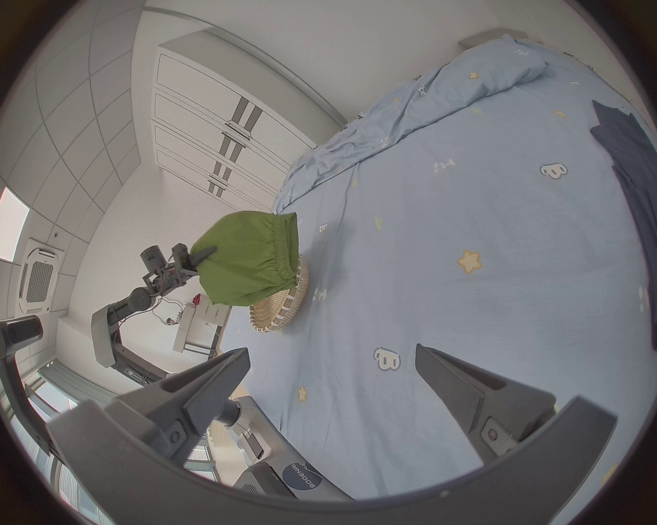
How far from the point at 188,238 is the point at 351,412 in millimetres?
3005

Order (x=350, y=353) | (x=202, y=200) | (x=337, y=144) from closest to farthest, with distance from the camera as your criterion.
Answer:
(x=350, y=353), (x=337, y=144), (x=202, y=200)

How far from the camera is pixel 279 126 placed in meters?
1.054

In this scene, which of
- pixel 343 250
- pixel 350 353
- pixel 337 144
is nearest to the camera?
pixel 350 353

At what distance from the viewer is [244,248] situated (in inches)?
15.72

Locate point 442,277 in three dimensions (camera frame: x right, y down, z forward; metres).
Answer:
(0.179, 0.022, 0.248)

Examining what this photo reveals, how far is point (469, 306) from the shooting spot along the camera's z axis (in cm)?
20.1

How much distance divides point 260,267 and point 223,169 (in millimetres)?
1768

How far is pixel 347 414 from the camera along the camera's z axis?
0.253 m

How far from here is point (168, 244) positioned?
6.918 feet

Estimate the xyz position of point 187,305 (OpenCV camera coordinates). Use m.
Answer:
(-2.335, 0.689, 2.423)

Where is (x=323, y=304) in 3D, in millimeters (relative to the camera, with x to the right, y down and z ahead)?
(-12, 100, 427)

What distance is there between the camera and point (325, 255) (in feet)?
1.664

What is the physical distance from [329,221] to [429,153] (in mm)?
357

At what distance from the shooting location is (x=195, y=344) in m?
2.522

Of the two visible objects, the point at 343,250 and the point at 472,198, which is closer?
the point at 472,198

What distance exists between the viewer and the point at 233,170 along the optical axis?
5.037 feet

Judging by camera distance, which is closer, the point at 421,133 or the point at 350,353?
the point at 350,353

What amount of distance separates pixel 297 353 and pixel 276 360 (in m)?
0.107

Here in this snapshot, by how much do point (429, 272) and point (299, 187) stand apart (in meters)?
0.832

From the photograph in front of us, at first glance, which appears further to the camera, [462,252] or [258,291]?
[258,291]

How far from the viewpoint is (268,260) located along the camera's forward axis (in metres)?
0.404

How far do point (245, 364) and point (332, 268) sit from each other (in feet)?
1.263
